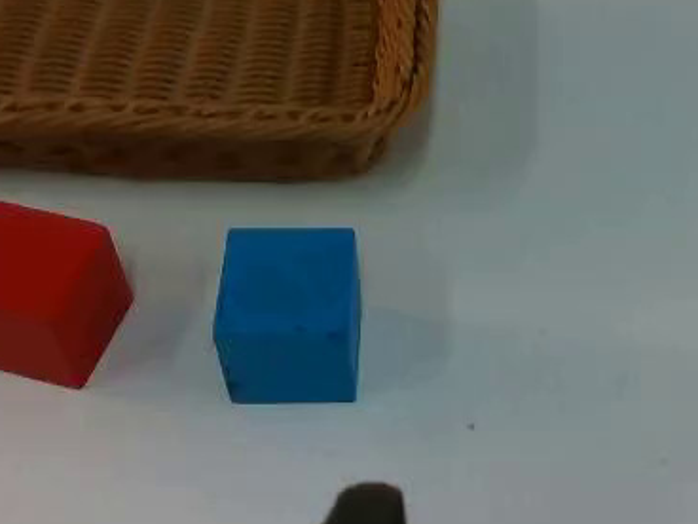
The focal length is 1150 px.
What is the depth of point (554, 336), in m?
0.472
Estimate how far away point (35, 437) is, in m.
0.443
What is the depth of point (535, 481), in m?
0.430
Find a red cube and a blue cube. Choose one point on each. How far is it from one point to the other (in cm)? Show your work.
Red cube: at (35, 295), depth ≈ 42.6 cm
Blue cube: at (287, 314), depth ≈ 41.7 cm
Difference in the image plane ≈ 9.3 cm
Depth difference = 42.6 - 41.7 = 0.9 cm
Distance = √(difference in the image plane² + depth difference²) = √(9.3² + 0.9²) = 9.3 cm
